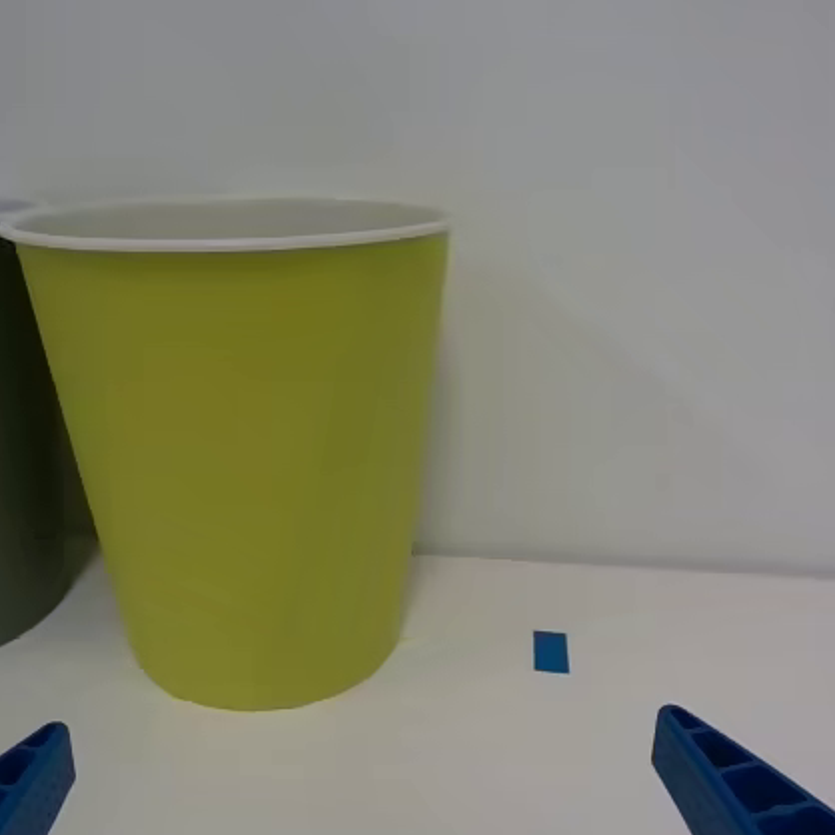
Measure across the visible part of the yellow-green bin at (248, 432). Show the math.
True span ≈ 28.2 cm
Opposite edges: (224, 200), (224, 706)
Span in the image = 706 - 200 = 506 px
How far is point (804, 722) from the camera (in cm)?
39.2
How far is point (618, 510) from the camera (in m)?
0.517
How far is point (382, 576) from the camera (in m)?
0.395
